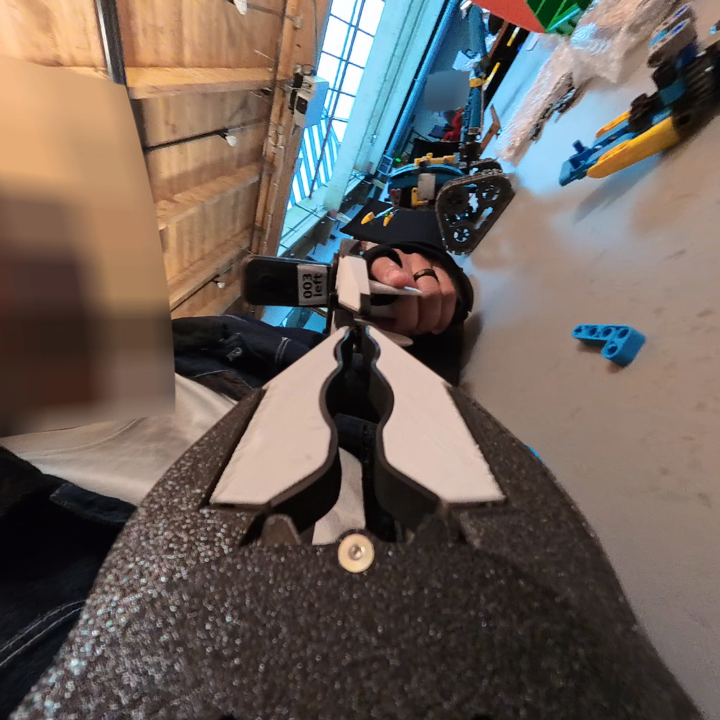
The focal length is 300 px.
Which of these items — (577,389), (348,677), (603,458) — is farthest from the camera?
(577,389)

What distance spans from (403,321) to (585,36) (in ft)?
1.052

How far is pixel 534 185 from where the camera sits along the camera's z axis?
1.109ft

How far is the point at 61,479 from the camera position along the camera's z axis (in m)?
0.238

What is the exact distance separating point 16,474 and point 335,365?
11.08 inches

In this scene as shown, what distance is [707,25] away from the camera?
0.189m

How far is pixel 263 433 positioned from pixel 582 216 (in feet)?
0.848

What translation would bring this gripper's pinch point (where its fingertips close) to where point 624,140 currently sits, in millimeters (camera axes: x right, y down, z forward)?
(155, -113, 24)

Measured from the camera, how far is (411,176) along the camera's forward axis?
44.5 cm

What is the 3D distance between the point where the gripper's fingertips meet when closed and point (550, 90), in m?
0.526

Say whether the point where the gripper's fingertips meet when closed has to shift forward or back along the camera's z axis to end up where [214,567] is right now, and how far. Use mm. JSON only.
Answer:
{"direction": "back", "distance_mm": 103}

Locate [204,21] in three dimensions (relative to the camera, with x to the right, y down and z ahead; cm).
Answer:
(-152.5, -331.0, 295.7)

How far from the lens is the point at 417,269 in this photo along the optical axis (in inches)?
10.41

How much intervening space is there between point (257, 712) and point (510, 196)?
1.571 feet

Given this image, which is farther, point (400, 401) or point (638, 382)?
point (638, 382)

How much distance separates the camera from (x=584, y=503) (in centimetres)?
11.5

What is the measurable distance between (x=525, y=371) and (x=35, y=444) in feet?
1.342

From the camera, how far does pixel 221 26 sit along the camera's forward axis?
314.6 cm

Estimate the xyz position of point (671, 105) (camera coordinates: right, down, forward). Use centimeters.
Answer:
(16.0, -13.1, 15.5)

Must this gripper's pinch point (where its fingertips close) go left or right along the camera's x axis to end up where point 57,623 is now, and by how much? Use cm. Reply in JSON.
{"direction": "left", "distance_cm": 18.4}

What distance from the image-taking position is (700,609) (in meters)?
0.076

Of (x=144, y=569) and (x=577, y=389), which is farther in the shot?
(x=577, y=389)

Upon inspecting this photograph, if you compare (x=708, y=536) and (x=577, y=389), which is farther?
(x=577, y=389)

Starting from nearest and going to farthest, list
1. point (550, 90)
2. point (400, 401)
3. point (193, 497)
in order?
point (193, 497)
point (400, 401)
point (550, 90)

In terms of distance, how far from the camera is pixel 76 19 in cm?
209.5

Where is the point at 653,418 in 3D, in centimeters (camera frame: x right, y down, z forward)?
(10.4, 2.1, 10.8)

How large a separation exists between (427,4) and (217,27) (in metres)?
3.747
